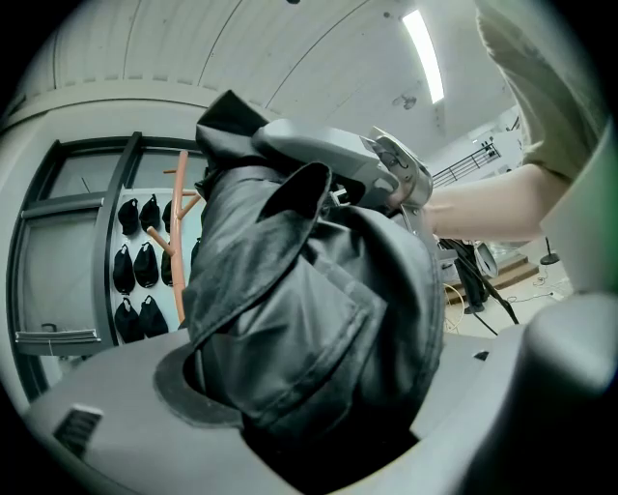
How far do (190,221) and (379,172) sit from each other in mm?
1140

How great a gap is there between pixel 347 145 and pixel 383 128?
2.699m

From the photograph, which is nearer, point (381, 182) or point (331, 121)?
point (381, 182)

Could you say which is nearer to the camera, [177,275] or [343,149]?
[343,149]

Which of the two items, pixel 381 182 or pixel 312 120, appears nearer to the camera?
pixel 381 182

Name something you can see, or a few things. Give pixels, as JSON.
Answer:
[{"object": "fabric", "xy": [309, 318]}]

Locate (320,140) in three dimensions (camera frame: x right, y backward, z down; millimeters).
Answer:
(7, -71, -60)

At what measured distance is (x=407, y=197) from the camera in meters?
0.101

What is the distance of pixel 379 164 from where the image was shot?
0.091m

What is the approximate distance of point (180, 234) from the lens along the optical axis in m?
0.326

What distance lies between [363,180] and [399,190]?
3.6 cm

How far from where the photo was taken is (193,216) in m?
0.860

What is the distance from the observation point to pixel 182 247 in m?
0.758

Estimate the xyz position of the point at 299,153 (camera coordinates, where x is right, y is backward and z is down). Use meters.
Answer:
(-0.005, -0.073, -0.053)

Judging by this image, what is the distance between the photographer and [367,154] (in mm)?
81

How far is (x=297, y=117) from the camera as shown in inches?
53.87

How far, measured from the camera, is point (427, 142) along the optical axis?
208.4cm

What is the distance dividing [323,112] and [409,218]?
6.705 feet
